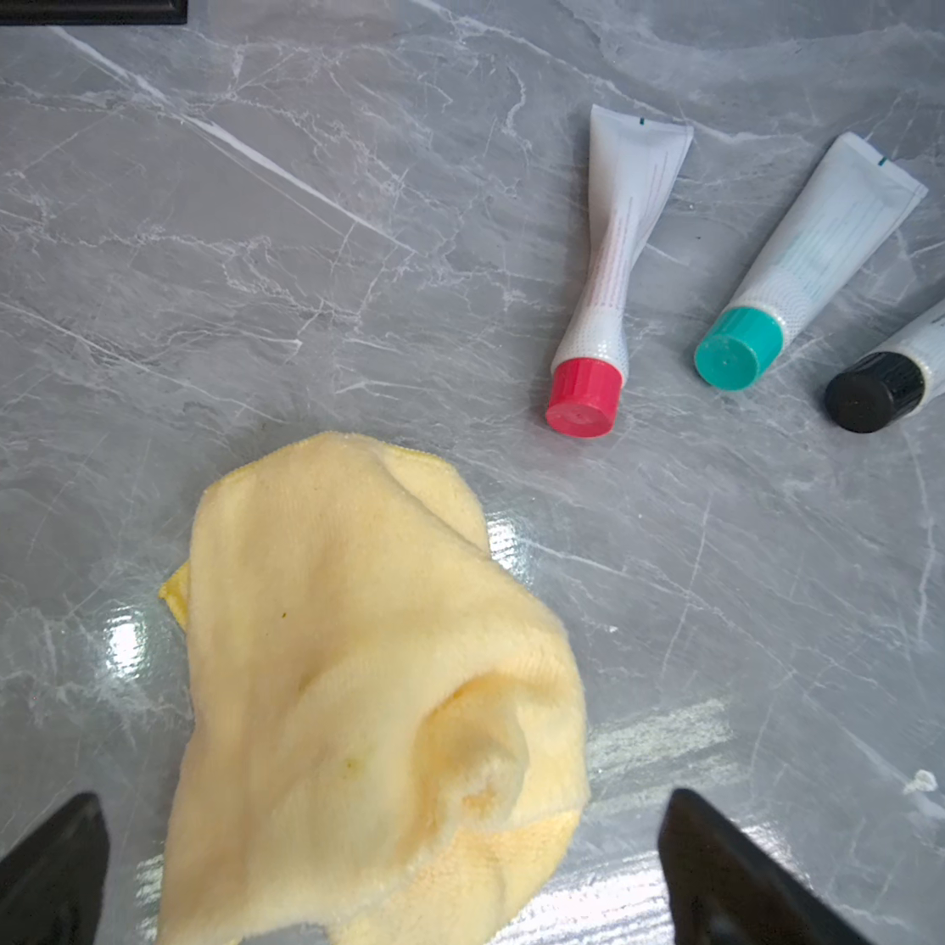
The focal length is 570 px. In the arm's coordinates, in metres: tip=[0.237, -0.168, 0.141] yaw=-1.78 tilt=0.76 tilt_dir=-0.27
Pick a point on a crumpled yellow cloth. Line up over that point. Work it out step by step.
Crumpled yellow cloth: at (366, 686)
Going straight down, the gripper lands at: (379, 762)
Offset right in the image ≈ -0.003 m
Offset up in the image ≈ 0.020 m
Image right, in the arm's axes = (cos(yaw), sin(yaw)) = (cos(-1.78), sin(-1.78)) = (-0.208, -0.978)
Image up, in the arm's axes = (-sin(yaw), cos(yaw)) = (0.978, -0.208)
Move = offset right × image right + offset up × image up = -0.003 × (-0.208, -0.978) + 0.020 × (0.978, -0.208) = (0.020, -0.001) m
New position = tip + move = (0.237, -0.168) + (0.020, -0.001) = (0.257, -0.169) m
Length of the move = √(0.020² + (-0.001)²) = 0.02002 m
Lined up already (within 0.02 m)? 0.02002 ≥ 0.02, so no
